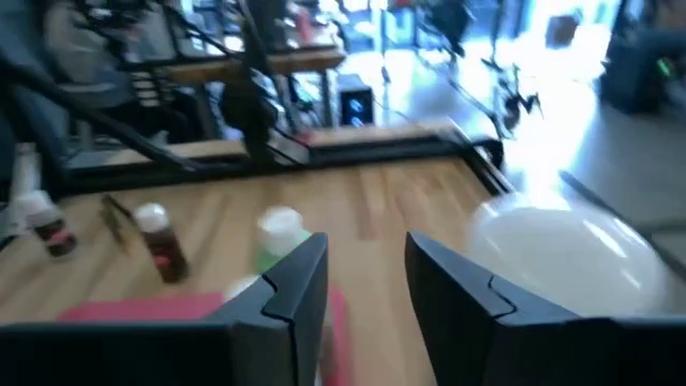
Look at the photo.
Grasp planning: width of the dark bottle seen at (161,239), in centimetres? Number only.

3.0

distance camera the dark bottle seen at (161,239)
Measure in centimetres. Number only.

38.8

